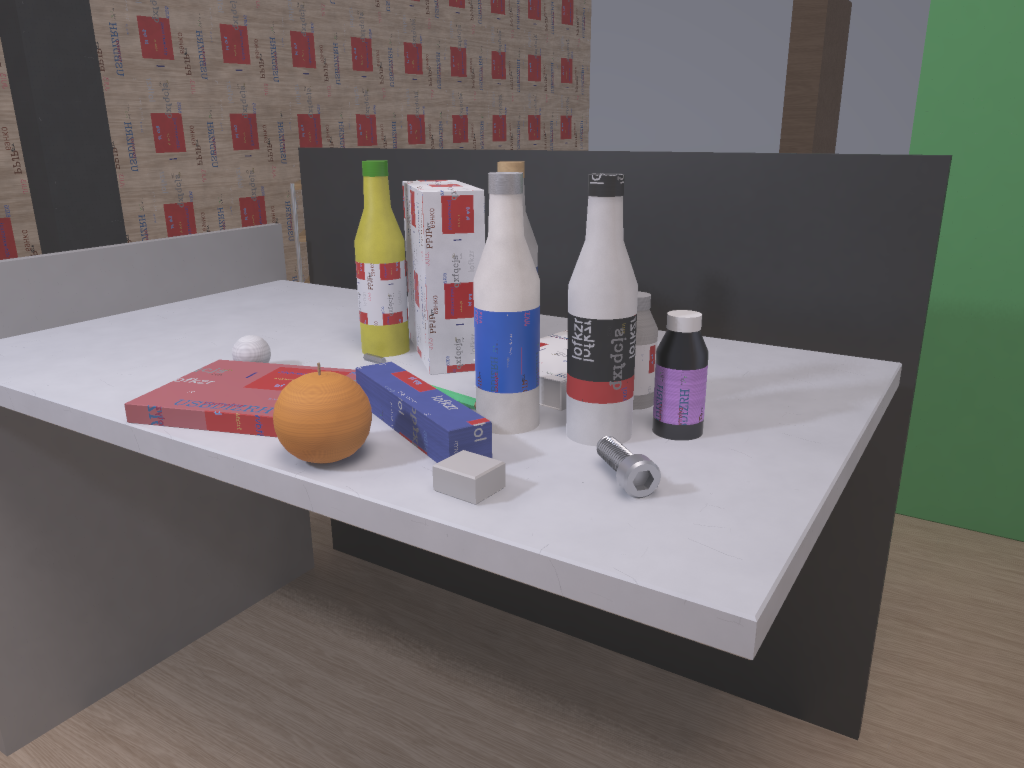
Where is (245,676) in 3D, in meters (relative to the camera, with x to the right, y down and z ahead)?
(-0.450, 0.494, 1.339)

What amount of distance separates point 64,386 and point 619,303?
0.624 metres

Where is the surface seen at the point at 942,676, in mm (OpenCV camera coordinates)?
(720, 489, 1326)

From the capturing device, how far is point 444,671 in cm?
134.8

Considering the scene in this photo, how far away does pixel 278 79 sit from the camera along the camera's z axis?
3.656 meters

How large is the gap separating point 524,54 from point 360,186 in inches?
156.15

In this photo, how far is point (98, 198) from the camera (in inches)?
73.80

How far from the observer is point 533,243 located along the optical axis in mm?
898

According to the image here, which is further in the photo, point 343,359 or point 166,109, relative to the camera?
point 166,109

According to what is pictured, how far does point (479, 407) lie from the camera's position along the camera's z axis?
73.7 cm

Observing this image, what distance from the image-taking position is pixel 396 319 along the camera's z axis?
0.967 metres

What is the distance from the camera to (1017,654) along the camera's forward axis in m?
1.380

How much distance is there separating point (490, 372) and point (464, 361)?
0.198m

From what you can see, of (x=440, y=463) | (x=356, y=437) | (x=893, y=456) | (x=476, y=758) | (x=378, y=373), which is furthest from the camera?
(x=476, y=758)

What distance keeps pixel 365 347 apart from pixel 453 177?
0.450 meters

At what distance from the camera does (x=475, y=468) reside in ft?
1.974

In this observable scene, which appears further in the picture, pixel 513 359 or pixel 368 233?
pixel 368 233
